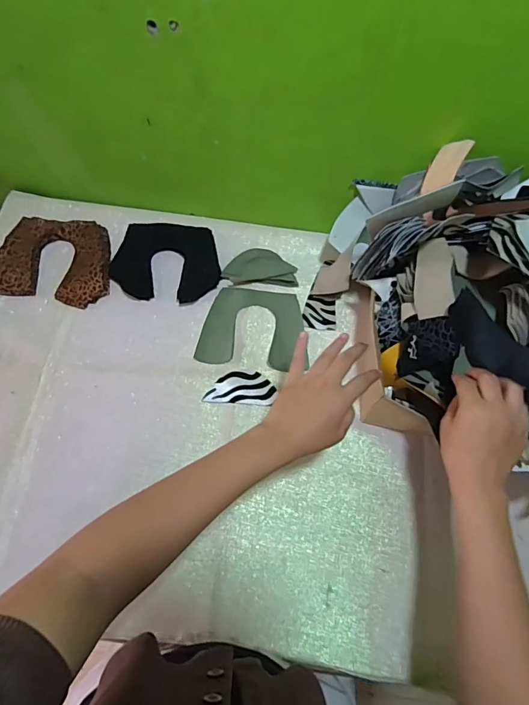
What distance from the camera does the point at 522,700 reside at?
324 mm

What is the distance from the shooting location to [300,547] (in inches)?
21.38

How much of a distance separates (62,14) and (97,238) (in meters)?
0.291

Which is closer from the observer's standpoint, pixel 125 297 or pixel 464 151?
pixel 464 151

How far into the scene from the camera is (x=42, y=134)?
1.965 ft

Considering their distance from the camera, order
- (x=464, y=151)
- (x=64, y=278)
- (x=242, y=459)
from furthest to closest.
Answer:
(x=64, y=278), (x=464, y=151), (x=242, y=459)

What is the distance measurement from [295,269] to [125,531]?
466 mm

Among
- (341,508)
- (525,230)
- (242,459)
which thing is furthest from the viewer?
(341,508)

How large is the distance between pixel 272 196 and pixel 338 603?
55.5cm

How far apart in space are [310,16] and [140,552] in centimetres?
51.6

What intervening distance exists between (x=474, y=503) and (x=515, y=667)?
0.405 ft

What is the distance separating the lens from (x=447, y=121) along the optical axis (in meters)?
0.507

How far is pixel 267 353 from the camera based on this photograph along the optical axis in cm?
63.3

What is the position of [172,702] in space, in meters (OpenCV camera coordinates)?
(-0.061, 0.230, 0.286)

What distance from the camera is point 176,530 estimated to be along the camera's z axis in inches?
13.77

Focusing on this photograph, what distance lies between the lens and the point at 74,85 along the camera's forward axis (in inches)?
20.82

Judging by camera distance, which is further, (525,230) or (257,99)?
(257,99)

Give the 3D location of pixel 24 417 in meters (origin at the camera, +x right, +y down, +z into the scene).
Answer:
(-0.325, 0.088, 0.590)

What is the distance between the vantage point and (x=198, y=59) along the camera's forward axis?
0.484 metres

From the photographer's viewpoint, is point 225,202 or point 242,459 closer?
point 242,459

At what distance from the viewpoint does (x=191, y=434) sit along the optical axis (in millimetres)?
592

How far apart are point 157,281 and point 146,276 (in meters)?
0.019

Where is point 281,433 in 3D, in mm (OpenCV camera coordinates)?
(16, 75, 403)
